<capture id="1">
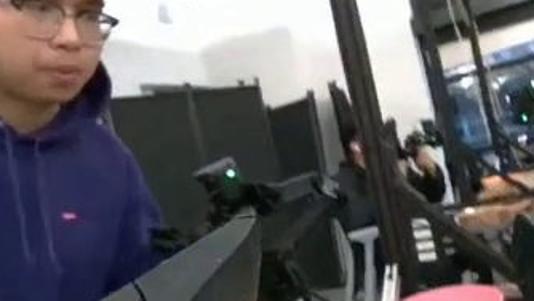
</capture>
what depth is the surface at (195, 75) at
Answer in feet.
14.7 feet

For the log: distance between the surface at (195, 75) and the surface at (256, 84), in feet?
2.4 feet

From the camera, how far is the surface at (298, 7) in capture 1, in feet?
14.5 feet

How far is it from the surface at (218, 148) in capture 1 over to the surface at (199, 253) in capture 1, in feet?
11.5 feet

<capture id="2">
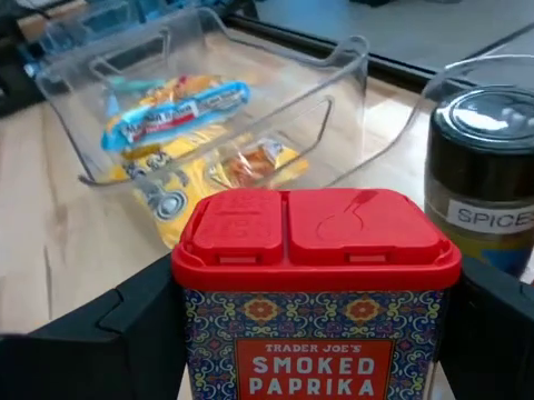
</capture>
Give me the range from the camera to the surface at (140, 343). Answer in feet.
0.2 feet

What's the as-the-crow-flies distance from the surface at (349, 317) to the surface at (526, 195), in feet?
0.3 feet

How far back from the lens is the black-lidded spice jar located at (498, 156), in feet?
0.4 feet

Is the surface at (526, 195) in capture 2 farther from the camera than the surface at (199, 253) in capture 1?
yes

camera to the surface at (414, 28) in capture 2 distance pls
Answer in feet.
8.8 feet

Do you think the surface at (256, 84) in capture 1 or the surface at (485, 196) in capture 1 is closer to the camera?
the surface at (485, 196) in capture 1

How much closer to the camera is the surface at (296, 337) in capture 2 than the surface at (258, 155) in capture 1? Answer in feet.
12.2 feet

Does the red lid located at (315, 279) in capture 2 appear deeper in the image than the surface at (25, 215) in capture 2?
no

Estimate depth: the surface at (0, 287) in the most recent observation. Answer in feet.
0.9 feet

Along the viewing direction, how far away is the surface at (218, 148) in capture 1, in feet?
11.7 feet

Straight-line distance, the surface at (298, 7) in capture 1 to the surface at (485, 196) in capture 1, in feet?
9.6 feet

